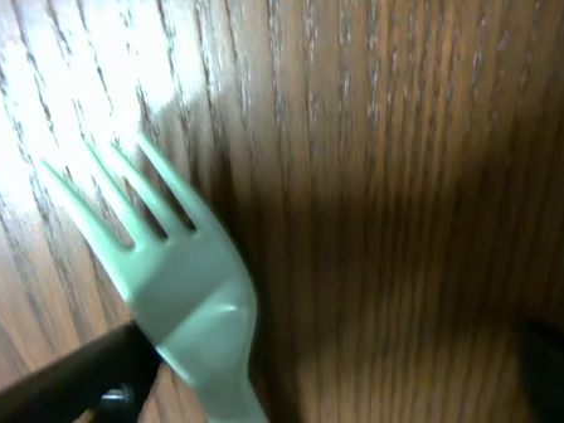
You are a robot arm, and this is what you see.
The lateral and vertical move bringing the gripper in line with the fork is 30 mm to the left and 24 mm up.
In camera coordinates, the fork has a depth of 80 mm.
